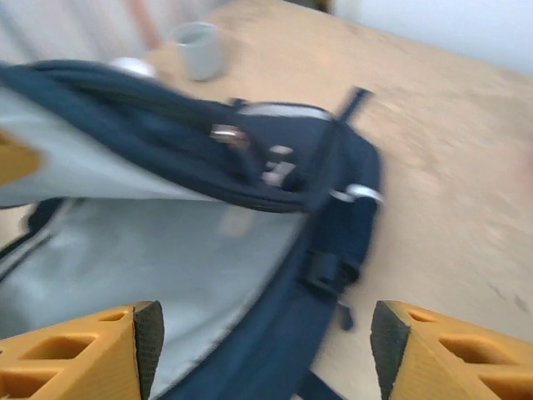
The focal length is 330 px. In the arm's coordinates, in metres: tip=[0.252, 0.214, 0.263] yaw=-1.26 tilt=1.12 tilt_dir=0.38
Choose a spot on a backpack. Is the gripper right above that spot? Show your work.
Backpack: pixel (228, 212)
Spot straight below the gripper: below the image
Offset right in the image ≈ -0.080 m
Offset up in the image ≈ 0.195 m
Image right, in the arm's axes = (cos(yaw), sin(yaw)) = (cos(-1.26), sin(-1.26)) = (0.306, -0.952)
Image up, in the arm's axes = (-sin(yaw), cos(yaw)) = (0.952, 0.306)
Move = offset right * image right + offset up * image up = -0.080 * (0.306, -0.952) + 0.195 * (0.952, 0.306) = (0.161, 0.136) m
Target = tip + move = (0.252, 0.214) + (0.161, 0.136) = (0.413, 0.350) m
Distance to move = sqrt(0.161^2 + 0.136^2) = 0.211 m
Lined up (within 0.02 m)? 0.211 >= 0.02, so no
